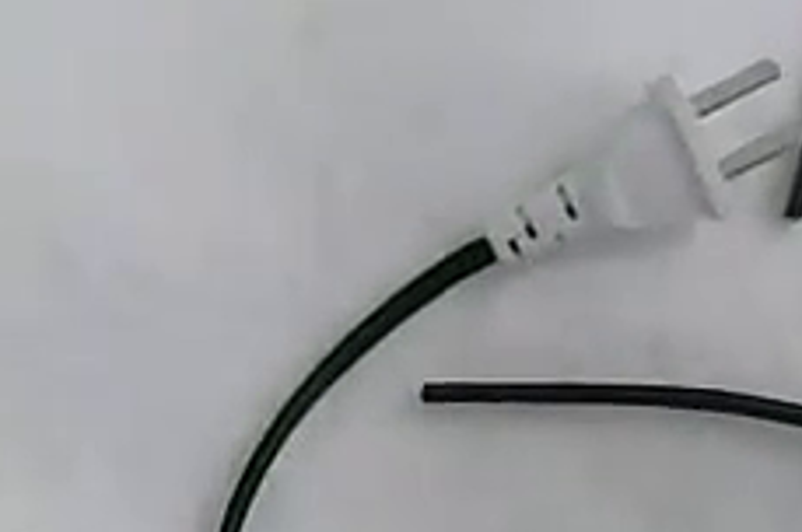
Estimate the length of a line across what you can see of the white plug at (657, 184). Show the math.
Physical size ≈ 2.0 cm
Opposite edges: (611, 130), (691, 223)
Size in pixels = √((691 - 611)² + (223 - 130)²) = 123 px
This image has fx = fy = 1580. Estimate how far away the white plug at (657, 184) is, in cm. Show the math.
Distance = focal length × physical size / size in pixels = 1580 × 2.0 / 123 = 25.7 cm
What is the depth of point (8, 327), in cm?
27.6
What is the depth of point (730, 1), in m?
0.272
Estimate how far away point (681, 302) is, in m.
0.266
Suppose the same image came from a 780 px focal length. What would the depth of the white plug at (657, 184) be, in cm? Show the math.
Distance = focal length × physical size / size in pixels = 780 × 2.0 / 123 = 12.7 cm
